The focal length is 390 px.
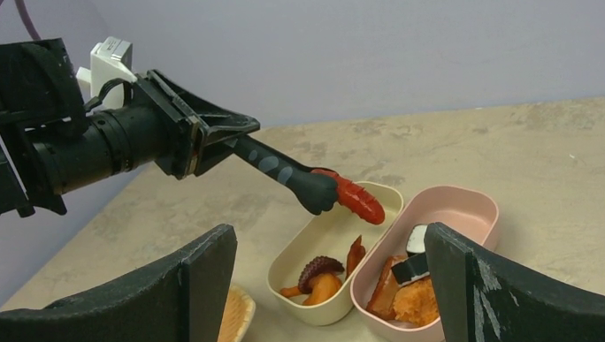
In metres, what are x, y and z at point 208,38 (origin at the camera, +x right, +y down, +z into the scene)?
(-0.181, -0.257, 0.763)

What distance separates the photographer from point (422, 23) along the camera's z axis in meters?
0.582

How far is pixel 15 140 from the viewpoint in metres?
0.303

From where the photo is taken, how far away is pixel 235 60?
30.26 inches

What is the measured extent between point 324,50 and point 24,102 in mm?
482

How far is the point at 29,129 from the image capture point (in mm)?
308

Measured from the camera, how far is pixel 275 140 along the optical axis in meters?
0.774

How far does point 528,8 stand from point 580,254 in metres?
0.349

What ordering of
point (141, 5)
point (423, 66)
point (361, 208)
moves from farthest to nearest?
point (141, 5), point (423, 66), point (361, 208)

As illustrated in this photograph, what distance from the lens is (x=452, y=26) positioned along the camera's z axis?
1.863ft

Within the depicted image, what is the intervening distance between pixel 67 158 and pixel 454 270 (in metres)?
0.311

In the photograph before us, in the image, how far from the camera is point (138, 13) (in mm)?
793

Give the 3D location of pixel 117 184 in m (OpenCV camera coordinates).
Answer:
(-0.387, 0.028, 0.839)

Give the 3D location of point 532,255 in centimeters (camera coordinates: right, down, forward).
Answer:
(23.9, 8.9, 37.8)

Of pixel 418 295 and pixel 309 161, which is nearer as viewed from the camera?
pixel 418 295

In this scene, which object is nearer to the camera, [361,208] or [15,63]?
[15,63]

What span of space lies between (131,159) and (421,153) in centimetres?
40.3

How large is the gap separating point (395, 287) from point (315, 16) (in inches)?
18.38

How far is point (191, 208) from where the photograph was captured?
2.241ft

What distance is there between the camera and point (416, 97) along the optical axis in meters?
0.661

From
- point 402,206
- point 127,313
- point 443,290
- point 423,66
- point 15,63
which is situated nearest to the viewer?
point 127,313

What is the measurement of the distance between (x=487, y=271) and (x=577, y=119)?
21.87 inches
